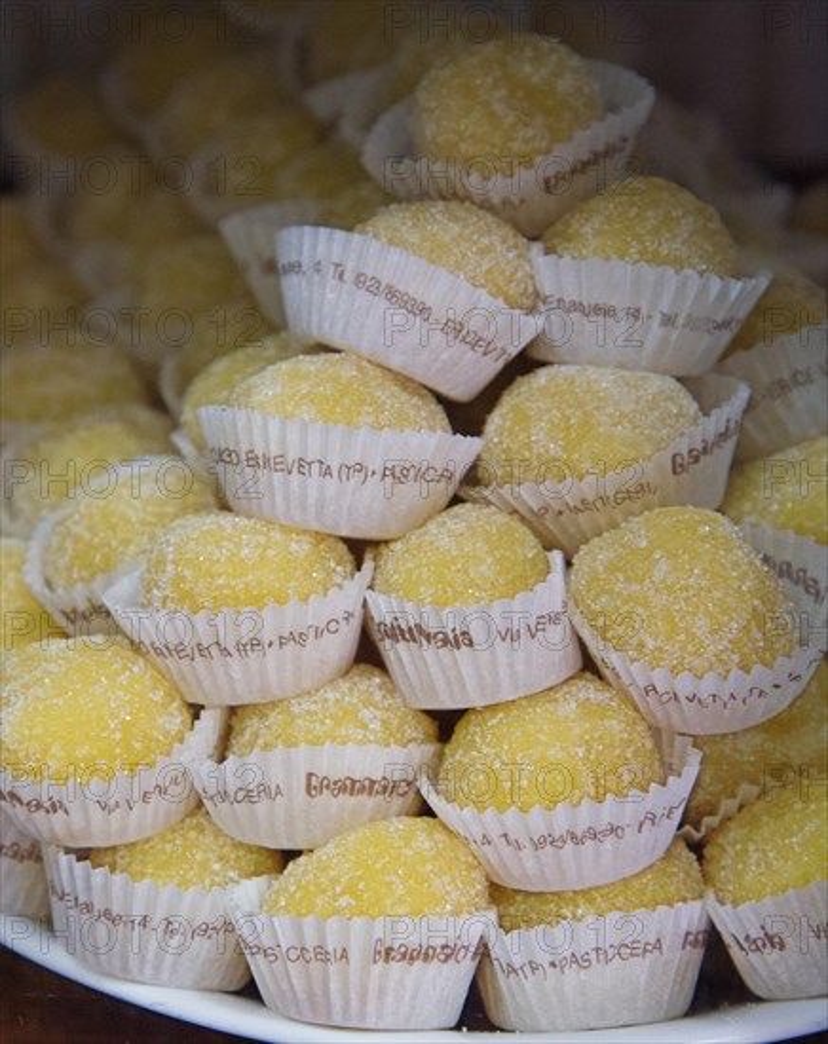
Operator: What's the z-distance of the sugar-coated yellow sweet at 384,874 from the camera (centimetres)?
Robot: 35.3 centimetres.
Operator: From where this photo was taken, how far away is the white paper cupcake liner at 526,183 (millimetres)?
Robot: 393 millimetres.
